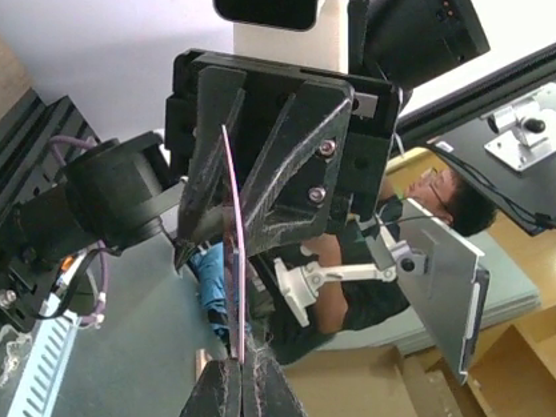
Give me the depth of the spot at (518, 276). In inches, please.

about 135.2in

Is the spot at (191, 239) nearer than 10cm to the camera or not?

no

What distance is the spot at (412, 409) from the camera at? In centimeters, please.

about 308.7cm

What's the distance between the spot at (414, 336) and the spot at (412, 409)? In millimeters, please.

about 431mm

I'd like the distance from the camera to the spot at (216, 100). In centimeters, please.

about 19.8cm

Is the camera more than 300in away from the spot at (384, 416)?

no

